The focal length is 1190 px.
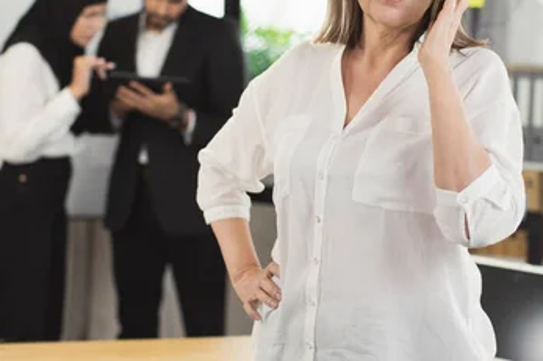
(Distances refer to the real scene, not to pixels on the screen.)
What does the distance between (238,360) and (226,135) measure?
943mm

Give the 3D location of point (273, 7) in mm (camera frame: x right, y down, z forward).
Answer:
(7, -777, 5318)

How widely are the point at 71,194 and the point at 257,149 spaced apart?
284 cm

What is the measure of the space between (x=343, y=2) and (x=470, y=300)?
1.67 ft

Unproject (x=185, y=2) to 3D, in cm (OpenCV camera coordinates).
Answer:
(-33, -68, 454)

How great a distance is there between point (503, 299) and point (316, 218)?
1.21 m

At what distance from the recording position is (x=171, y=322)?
18.2ft

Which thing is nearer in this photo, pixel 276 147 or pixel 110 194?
pixel 276 147

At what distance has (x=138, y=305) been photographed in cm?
465

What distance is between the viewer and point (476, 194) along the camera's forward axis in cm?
155

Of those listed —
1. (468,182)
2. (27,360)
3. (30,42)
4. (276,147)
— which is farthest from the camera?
(30,42)

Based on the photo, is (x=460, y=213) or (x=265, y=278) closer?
(x=460, y=213)

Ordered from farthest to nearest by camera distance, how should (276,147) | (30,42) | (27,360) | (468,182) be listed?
(30,42) > (27,360) > (276,147) > (468,182)

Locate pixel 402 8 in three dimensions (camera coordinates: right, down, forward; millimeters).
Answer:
(192, -251, 1730)

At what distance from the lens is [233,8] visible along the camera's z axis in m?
4.80

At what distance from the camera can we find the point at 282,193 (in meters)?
1.79

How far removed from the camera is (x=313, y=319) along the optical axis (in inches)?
68.4

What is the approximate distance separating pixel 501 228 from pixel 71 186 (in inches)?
131

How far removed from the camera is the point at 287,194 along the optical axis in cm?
178

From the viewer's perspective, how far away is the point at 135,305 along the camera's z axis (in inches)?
183

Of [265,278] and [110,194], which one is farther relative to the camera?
[110,194]

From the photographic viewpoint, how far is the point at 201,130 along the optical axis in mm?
4436

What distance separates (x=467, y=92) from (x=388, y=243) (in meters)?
0.24
